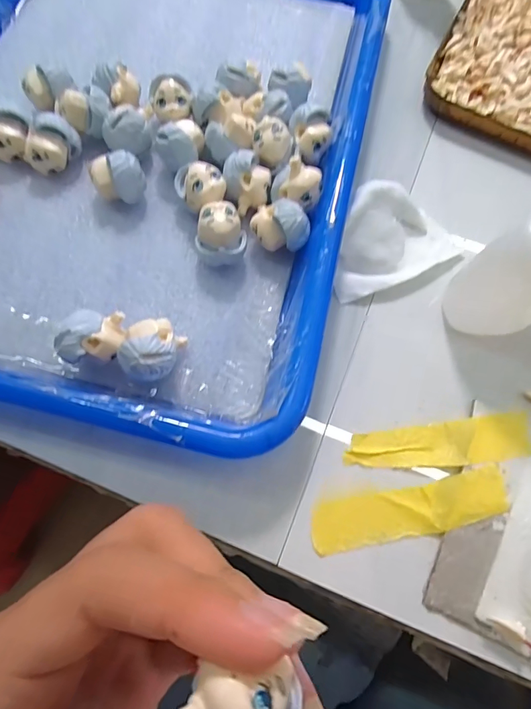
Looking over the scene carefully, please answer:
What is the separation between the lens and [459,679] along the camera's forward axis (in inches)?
11.46

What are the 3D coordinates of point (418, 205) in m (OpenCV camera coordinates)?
(0.087, -0.084, 0.239)

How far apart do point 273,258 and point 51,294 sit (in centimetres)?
10.7

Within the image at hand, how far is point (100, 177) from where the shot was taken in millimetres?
202

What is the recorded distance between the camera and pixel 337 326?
210mm

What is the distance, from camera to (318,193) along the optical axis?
0.668 feet

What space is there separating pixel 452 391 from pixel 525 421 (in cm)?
3.4

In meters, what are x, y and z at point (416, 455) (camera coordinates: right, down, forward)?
(0.067, 0.045, 0.189)

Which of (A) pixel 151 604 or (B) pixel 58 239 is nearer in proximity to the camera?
(A) pixel 151 604

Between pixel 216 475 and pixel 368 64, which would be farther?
pixel 368 64

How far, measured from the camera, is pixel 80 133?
8.75 inches

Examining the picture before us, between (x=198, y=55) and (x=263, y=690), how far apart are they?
0.31 metres

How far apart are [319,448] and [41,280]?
0.494 feet

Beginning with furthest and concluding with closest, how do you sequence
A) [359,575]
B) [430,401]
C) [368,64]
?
1. [368,64]
2. [430,401]
3. [359,575]

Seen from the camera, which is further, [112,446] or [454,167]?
[454,167]

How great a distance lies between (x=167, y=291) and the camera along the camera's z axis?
204 mm

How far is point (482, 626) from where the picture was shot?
16.6cm

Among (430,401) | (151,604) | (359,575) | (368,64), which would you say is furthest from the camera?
(368,64)

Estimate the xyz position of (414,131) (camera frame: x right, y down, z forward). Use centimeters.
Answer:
(9.1, -13.7, 25.8)

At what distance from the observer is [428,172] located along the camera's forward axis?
0.25 m

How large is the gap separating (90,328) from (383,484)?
14.0 cm

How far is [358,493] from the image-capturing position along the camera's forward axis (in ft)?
0.60

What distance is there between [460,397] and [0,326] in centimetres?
21.4
